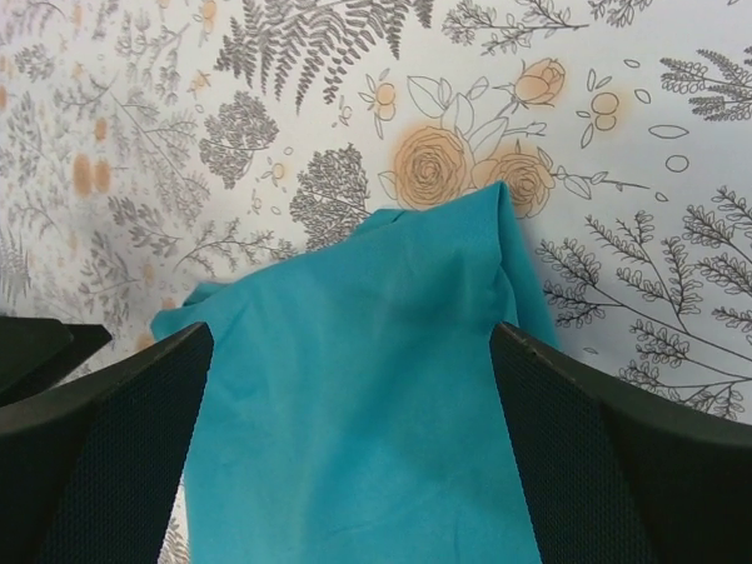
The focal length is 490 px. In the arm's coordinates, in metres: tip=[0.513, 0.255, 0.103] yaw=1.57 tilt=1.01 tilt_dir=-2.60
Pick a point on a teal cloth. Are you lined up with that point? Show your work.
Teal cloth: pixel (352, 442)
Spot straight below the gripper: (440, 312)
Gap right in the image ≈ -0.043 m
Gap up in the image ≈ -0.063 m
Image right, in the arm's axes = (cos(yaw), sin(yaw)) = (cos(1.57), sin(1.57)) = (0.001, 1.000)
Image up, in the arm's axes = (-sin(yaw), cos(yaw)) = (-1.000, 0.001)
Move = gap right × image right + gap up × image up = -0.043 × (0.001, 1.000) + (-0.063) × (-1.000, 0.001) = (0.063, -0.043) m
Goal = tip + move = (0.513, 0.255) + (0.063, -0.043) = (0.576, 0.212) m
Distance to move = √(0.063² + (-0.043)²) = 0.076 m
Lined up (within 0.02 m)? 0.076 ≥ 0.02, so no
